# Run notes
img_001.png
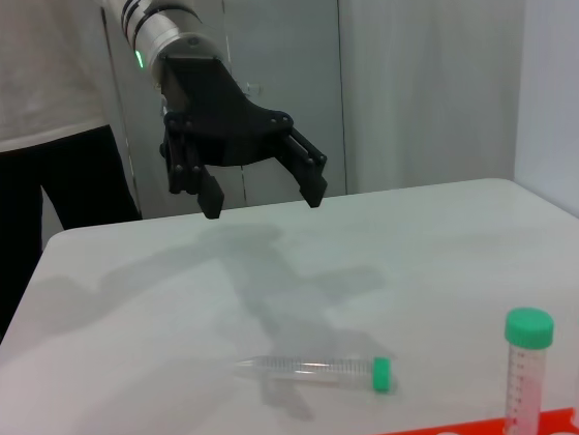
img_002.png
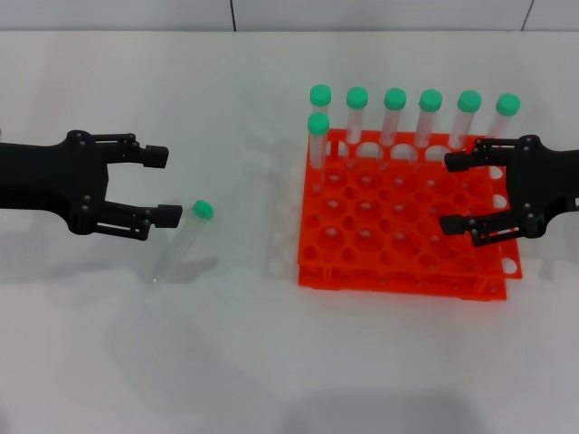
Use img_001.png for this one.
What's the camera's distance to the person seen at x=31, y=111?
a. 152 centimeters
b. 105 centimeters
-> b.
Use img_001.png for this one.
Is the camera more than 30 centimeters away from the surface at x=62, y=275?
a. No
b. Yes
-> b.
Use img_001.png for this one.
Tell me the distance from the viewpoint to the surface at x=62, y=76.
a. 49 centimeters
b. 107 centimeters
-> b.
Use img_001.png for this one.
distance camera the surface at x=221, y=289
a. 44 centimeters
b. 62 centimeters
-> b.
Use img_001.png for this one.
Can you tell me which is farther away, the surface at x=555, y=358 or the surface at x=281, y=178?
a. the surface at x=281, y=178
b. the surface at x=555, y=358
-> a.
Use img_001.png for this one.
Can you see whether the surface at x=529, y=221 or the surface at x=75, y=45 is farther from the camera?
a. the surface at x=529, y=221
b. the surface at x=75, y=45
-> b.
